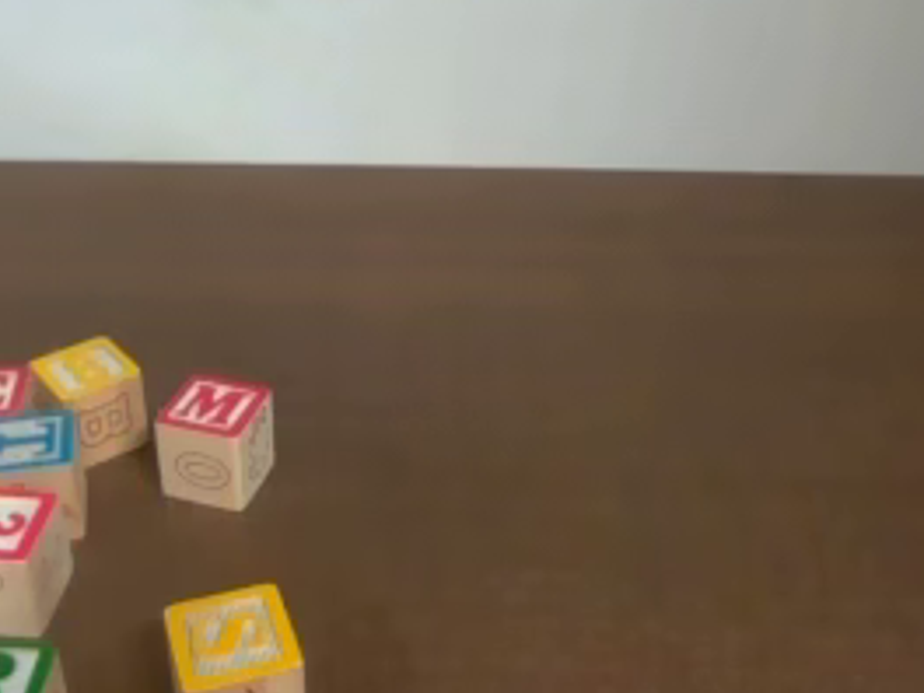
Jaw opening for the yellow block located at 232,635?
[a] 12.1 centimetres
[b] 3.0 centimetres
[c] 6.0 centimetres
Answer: b
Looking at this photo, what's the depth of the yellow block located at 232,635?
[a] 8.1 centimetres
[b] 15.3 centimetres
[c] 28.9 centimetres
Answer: c
